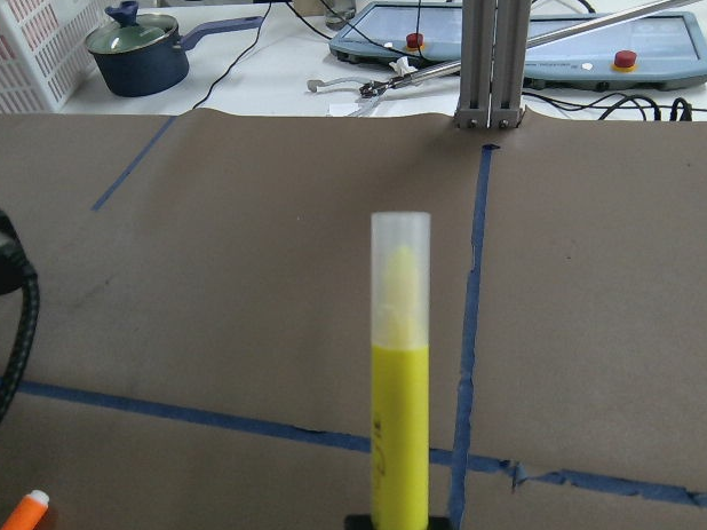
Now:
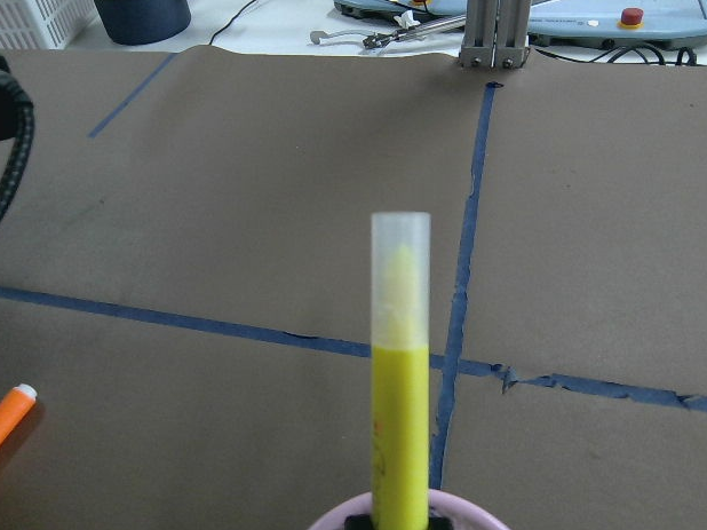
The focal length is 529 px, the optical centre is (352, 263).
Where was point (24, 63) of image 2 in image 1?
[27, 129]
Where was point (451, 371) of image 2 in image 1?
[460, 468]
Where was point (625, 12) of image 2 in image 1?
[618, 55]
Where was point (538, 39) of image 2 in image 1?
[533, 83]
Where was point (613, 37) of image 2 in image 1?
[607, 79]
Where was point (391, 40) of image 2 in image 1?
[388, 88]
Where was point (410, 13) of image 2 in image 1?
[405, 59]
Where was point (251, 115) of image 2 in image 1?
[252, 183]
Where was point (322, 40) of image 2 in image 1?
[318, 88]
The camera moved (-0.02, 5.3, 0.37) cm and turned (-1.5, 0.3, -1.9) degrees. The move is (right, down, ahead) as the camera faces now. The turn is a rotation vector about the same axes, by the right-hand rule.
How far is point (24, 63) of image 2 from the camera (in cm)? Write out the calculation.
Match in image 1: (27, 129)
Lens distortion: small
With the camera's turn undone = (27, 129) rotated by (1.5, -0.3, 1.9) degrees = (26, 103)
Shift in y = 103 − 63 = 40 px
Pixels from centre = 103 − 263 = -160 px
Depth = (focal length × move down − pixels from centre × move ahead) / shift = (529 × 5.3 − (-160) × 0.37) / 40 = (2803.7 − (-59.2)) / 40 = 2862.9 / 40 = 71.6 cm
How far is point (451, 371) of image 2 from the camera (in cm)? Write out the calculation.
Match in image 1: (460, 468)
Lens distortion: small
With the camera's turn undone = (460, 468) rotated by (1.5, -0.3, 1.9) degrees = (450, 455)
Shift in y = 455 − 371 = 84 px
Pixels from centre = 455 − 263 = 192 px
Depth = (focal length × move down − pixels from centre × move ahead) / shift = (529 × 5.3 − 192 × 0.37) / 84 = (2803.7 − 71.04) / 84 = 2732.66 / 84 = 32.5 cm
